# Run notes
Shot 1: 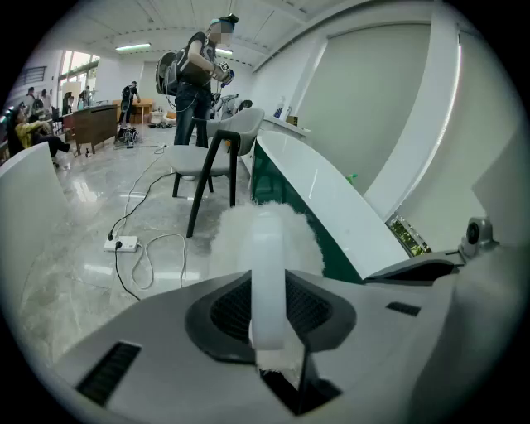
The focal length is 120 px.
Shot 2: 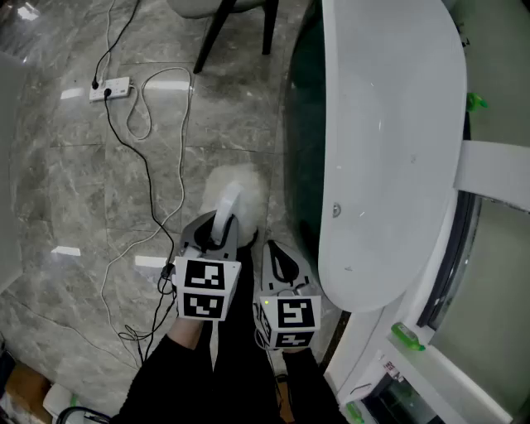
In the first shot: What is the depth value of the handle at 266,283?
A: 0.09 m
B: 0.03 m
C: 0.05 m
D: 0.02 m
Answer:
A: 0.09 m
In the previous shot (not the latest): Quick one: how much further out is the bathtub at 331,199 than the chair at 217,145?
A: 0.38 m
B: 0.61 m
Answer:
A: 0.38 m
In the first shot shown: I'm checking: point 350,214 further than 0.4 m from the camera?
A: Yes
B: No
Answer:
A: Yes
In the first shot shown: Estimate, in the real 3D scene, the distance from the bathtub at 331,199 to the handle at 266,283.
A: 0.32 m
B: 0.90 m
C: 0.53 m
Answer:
B: 0.90 m
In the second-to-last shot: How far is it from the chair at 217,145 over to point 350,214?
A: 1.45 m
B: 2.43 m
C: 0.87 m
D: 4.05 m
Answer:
C: 0.87 m
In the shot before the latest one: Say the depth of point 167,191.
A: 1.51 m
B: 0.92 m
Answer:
B: 0.92 m
